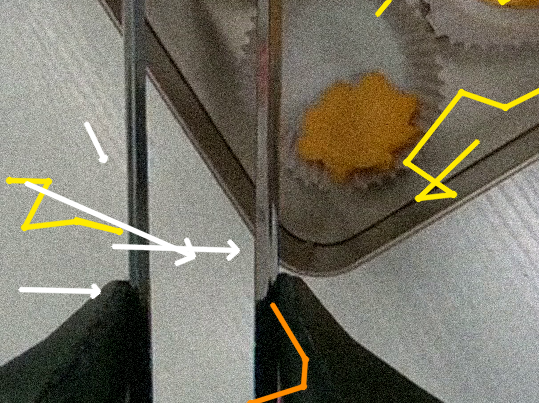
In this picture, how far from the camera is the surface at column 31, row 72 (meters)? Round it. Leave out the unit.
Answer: 0.27
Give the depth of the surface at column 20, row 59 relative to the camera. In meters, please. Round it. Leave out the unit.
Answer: 0.27
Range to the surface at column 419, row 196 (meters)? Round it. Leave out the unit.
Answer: 0.26
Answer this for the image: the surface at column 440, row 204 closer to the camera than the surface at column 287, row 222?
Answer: Yes
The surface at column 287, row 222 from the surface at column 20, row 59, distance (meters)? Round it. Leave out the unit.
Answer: 0.12
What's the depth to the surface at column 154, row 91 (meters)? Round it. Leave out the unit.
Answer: 0.27
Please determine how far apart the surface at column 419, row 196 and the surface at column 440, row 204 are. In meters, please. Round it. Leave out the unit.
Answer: 0.04
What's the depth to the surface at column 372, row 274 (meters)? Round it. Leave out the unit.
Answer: 0.27
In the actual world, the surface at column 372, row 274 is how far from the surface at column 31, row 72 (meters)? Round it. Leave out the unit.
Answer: 0.16
